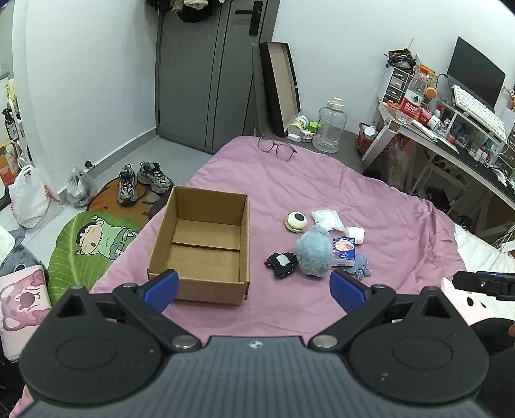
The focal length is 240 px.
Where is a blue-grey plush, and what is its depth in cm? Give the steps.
Location: (313, 246)
Endpoints: (312, 227), (316, 276)
Apparent size = √((316 - 312)² + (276 - 227)²) = 49 px
Actual size ≈ 10.0 cm
Depth = focal length · actual size / apparent size = 240 · 10.0 / 49 = 49.0 cm
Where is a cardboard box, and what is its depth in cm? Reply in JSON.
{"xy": [202, 234], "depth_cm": 51.0}
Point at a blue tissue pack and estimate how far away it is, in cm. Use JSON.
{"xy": [344, 247], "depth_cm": 50.1}
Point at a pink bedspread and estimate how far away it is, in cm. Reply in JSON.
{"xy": [410, 250], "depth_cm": 56.5}
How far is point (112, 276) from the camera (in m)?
0.398
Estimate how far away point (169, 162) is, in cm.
151.7
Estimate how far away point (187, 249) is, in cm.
47.9
